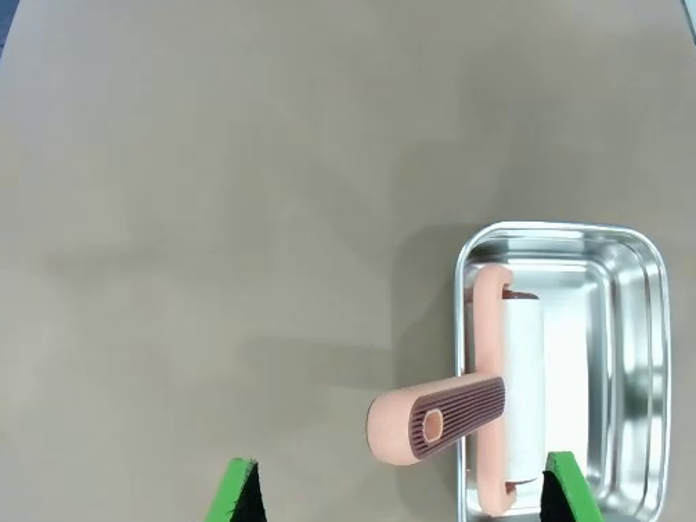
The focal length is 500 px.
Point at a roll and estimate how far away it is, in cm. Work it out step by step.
Pixel: (523, 313)
Opposite edges: (522, 295), (525, 481)
Apparent size = √((525 - 522)² + (481 - 295)²) = 186 px
Physical size ≈ 10.0 cm
Depth = focal length × physical size / apparent size = 500 × 10.0 / 186 = 26.9 cm
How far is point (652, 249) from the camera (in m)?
0.258
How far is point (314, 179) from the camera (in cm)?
30.1
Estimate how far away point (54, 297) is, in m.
0.282
